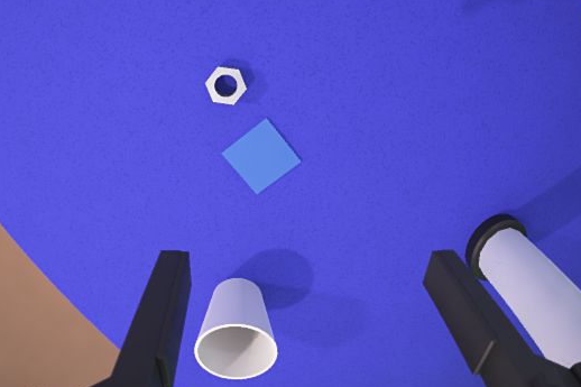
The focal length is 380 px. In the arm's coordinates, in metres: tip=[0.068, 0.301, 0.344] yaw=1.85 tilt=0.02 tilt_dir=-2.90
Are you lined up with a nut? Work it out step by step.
Nut: at (221, 95)
Spot straight below the gripper: (268, 109)
Offset right in the image: about -0.043 m
Offset up in the image: about 0.016 m
Image right, in the arm's axes = (cos(yaw), sin(yaw)) = (cos(1.85), sin(1.85)) = (-0.276, 0.961)
Image up, in the arm's axes = (-sin(yaw), cos(yaw)) = (-0.961, -0.276)
Move = offset right * image right + offset up * image up = -0.043 * (-0.276, 0.961) + 0.016 * (-0.961, -0.276) = (-0.004, -0.046) m
New position = tip + move = (0.068, 0.301) + (-0.004, -0.046) = (0.064, 0.255) m
Distance to move = sqrt((-0.004)^2 + (-0.046)^2) = 0.046 m
Lined up (within 0.02 m)? 0.046 >= 0.02, so no
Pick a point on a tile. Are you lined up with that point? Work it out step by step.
Tile: at (260, 156)
Spot straight below the gripper: (268, 109)
Offset right in the image: about -0.006 m
Offset up in the image: about -0.046 m
Image right, in the arm's axes = (cos(yaw), sin(yaw)) = (cos(1.85), sin(1.85)) = (-0.276, 0.961)
Image up, in the arm's axes = (-sin(yaw), cos(yaw)) = (-0.961, -0.276)
Move = offset right * image right + offset up * image up = -0.006 * (-0.276, 0.961) + (-0.046) * (-0.961, -0.276) = (0.046, 0.007) m
New position = tip + move = (0.068, 0.301) + (0.046, 0.007) = (0.114, 0.308) m
Distance to move = sqrt(0.046^2 + 0.007^2) = 0.047 m
Lined up (within 0.02 m)? 0.047 >= 0.02, so no
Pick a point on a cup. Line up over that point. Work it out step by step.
Cup: at (236, 342)
Spot straight below the gripper: (268, 109)
Offset right in the image: about -0.029 m
Offset up in the image: about -0.253 m
Image right, in the arm's axes = (cos(yaw), sin(yaw)) = (cos(1.85), sin(1.85)) = (-0.276, 0.961)
Image up, in the arm's axes = (-sin(yaw), cos(yaw)) = (-0.961, -0.276)
Move = offset right * image right + offset up * image up = -0.029 * (-0.276, 0.961) + (-0.253) * (-0.961, -0.276) = (0.251, 0.042) m
New position = tip + move = (0.068, 0.301) + (0.251, 0.042) = (0.319, 0.343) m
Distance to move = sqrt(0.251^2 + 0.042^2) = 0.254 m
Already lined up (within 0.02 m)? 0.254 >= 0.02, so no
